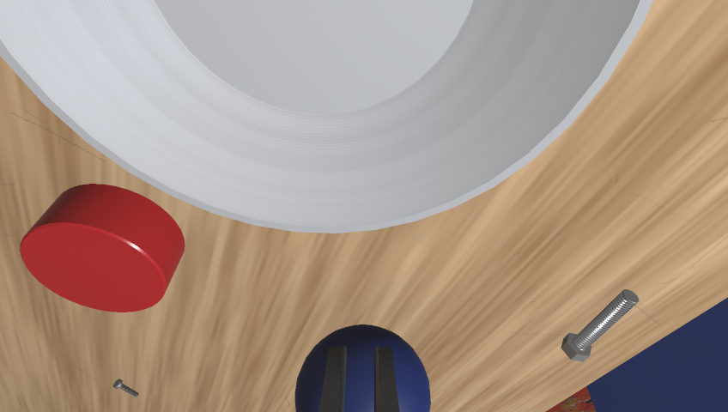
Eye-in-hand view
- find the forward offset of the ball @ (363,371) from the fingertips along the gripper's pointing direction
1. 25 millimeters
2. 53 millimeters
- 1
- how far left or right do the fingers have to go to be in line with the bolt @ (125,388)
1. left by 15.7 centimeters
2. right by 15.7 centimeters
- 1
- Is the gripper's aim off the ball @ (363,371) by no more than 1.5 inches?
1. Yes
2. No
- 2
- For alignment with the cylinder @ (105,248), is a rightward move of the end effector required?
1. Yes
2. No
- 2
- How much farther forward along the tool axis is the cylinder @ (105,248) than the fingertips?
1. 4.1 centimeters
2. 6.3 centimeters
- 1
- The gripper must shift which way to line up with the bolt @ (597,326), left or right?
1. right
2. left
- 1
